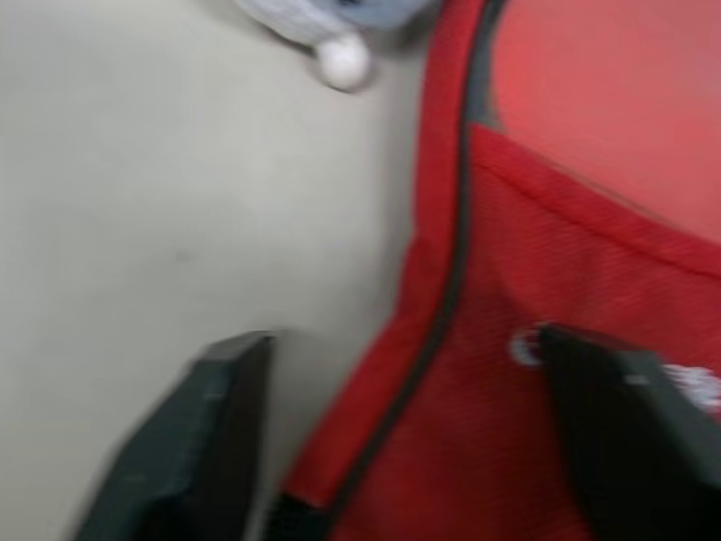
Query: If I drew a straight line from the case at (484,502) to pixel (311,516), how long would it be?
[A] 58 mm
[B] 112 mm
[C] 30 mm
Result: [C] 30 mm
Query: how far is it pixel (557,482) to pixel (154,185)
[A] 56 mm
[B] 182 mm
[C] 101 mm
[D] 328 mm
Result: [C] 101 mm
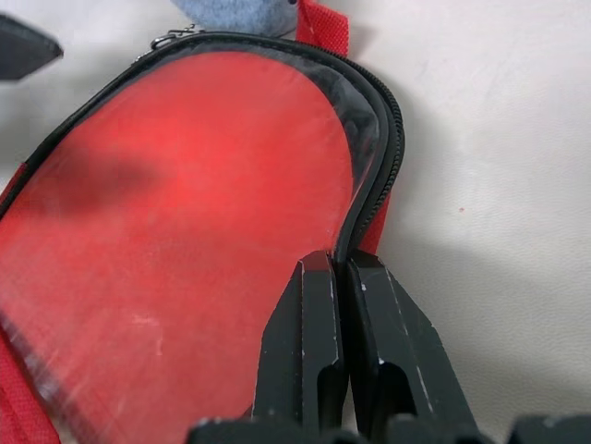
Query: If I drew a straight line from pixel (99,312) to pixel (430,145), how long would it be?
[A] 270 mm
[B] 187 mm
[C] 129 mm
[D] 89 mm
Result: [C] 129 mm
Query: how far is it pixel (68,160) to the black zip edging at (374,198)
[A] 275 mm
[B] 156 mm
Result: [B] 156 mm
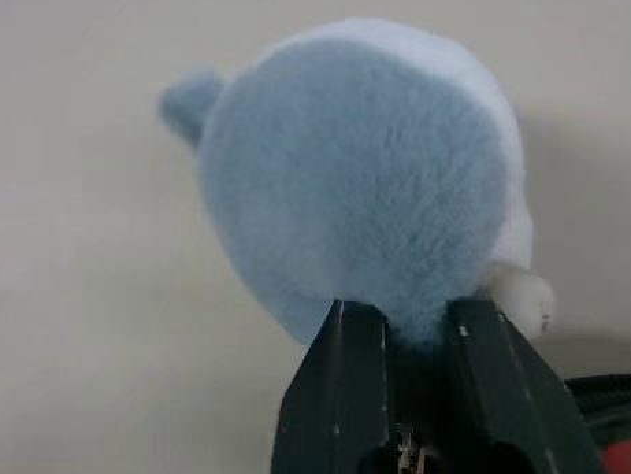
Query: If I drew a straight line from the grey plush toy at (366,169) to pixel (431,121), how long would it be (mm)?
Result: 12 mm
Query: how far is it pixel (385,321) to pixel (546,422)
[A] 45 mm
[B] 25 mm
Result: [B] 25 mm
